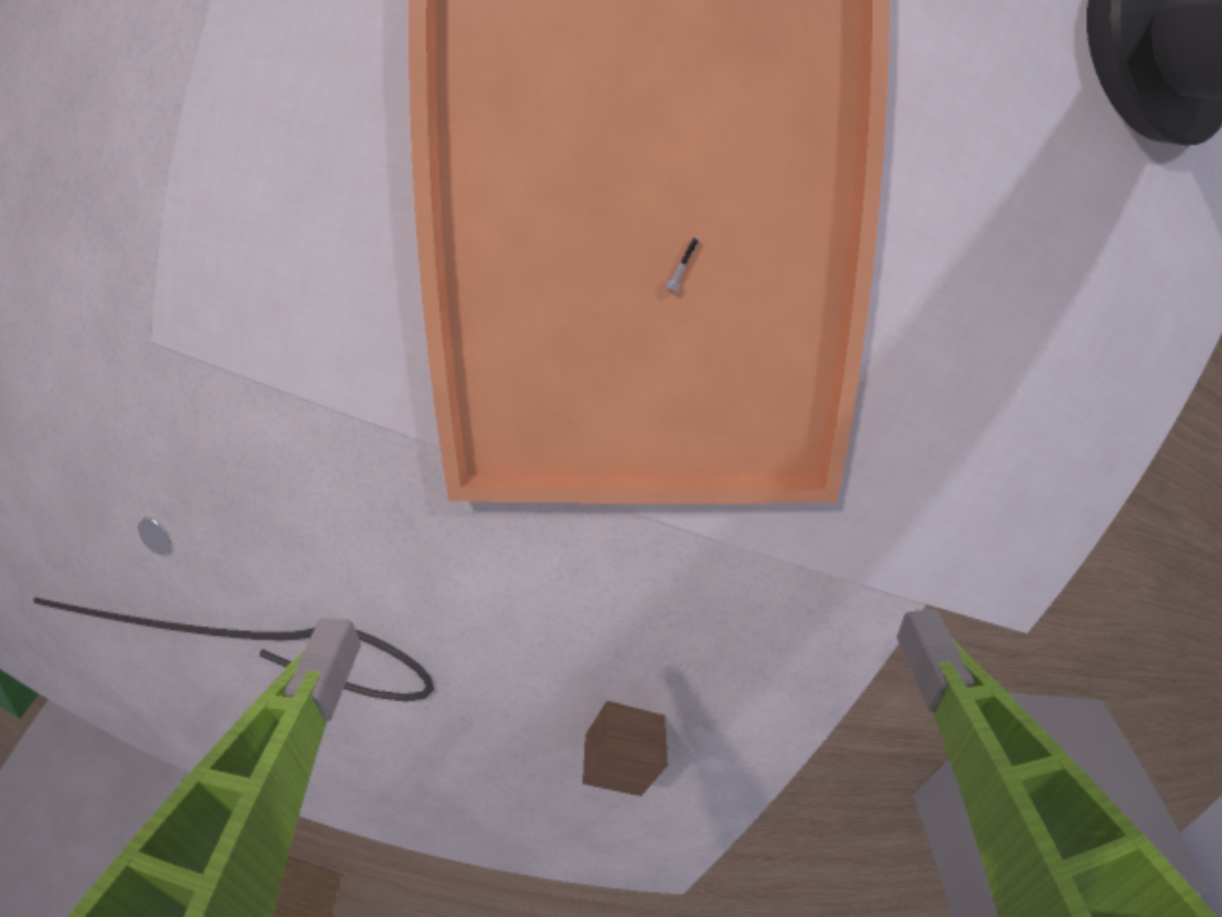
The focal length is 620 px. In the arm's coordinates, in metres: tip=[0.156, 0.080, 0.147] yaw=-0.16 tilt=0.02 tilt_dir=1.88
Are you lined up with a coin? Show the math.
Coin: at (155, 535)
Spot straight below the gripper: (629, 370)
Error right in the picture ≈ -0.277 m
Error up in the picture ≈ -0.088 m
Picture right, in the arm's axes = (cos(yaw), sin(yaw)) = (cos(-0.16), sin(-0.16)) = (0.987, -0.159)
Picture up, in the arm's axes = (-sin(yaw), cos(yaw)) = (0.159, 0.987)
Move = error right × picture right + error up × picture up = -0.277 × (0.987, -0.159) + (-0.088) × (0.159, 0.987) = (-0.287, -0.043) m
New position = tip + move = (0.156, 0.080) + (-0.287, -0.043) = (-0.131, 0.037) m
Length of the move = √((-0.287)² + (-0.043)²) = 0.290 m
Lined up (within 0.02 m)? 0.290 ≥ 0.02, so no
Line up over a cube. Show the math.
Cube: at (625, 749)
Spot straight below the gripper: (629, 370)
Error right in the picture ≈ -0.005 m
Error up in the picture ≈ -0.204 m
Picture right, in the arm's axes = (cos(yaw), sin(yaw)) = (cos(-0.16), sin(-0.16)) = (0.987, -0.159)
Picture up, in the arm's axes = (-sin(yaw), cos(yaw)) = (0.159, 0.987)
Move = error right × picture right + error up × picture up = -0.005 × (0.987, -0.159) + (-0.204) × (0.159, 0.987) = (-0.037, -0.201) m
New position = tip + move = (0.156, 0.080) + (-0.037, -0.201) = (0.119, -0.121) m
Length of the move = √((-0.037)² + (-0.201)²) = 0.204 m
Lined up before moving (within 0.02 m)? 0.204 ≥ 0.02, so no
